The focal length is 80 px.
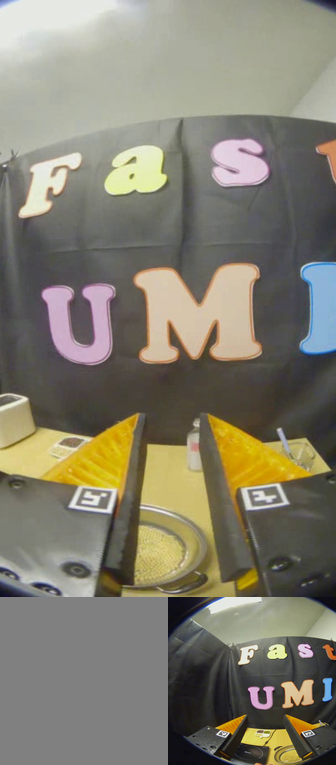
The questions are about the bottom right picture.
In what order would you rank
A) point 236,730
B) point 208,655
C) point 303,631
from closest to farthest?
point 236,730
point 208,655
point 303,631

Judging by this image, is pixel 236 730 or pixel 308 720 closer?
pixel 236 730

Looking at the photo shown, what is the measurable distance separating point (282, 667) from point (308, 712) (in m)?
0.632

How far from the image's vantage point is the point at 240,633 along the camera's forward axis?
5.808ft

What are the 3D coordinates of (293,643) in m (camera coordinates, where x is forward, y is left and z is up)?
(0.720, -0.494, 0.550)

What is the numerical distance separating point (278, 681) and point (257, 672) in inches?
10.78

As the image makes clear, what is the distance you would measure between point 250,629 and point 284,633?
0.977 metres

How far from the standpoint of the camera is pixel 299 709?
59.5cm

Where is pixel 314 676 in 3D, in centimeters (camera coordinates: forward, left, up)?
(57.6, -65.0, 5.2)

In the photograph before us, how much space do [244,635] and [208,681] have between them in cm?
191.5

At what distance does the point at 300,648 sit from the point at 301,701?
712 millimetres

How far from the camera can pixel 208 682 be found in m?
0.680

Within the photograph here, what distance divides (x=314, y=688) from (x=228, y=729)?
2.692ft

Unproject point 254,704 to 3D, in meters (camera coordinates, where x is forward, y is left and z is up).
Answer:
(0.796, -0.023, -0.296)

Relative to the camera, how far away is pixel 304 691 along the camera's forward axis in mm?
601

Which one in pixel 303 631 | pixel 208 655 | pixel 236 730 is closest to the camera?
pixel 236 730

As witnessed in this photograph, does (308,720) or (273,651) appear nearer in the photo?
(308,720)

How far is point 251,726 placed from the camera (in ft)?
2.536

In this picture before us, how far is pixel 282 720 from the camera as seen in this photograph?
65.1 cm

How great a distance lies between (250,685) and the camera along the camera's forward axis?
33.40 inches

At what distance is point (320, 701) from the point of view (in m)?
0.503

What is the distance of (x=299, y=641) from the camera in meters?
0.694
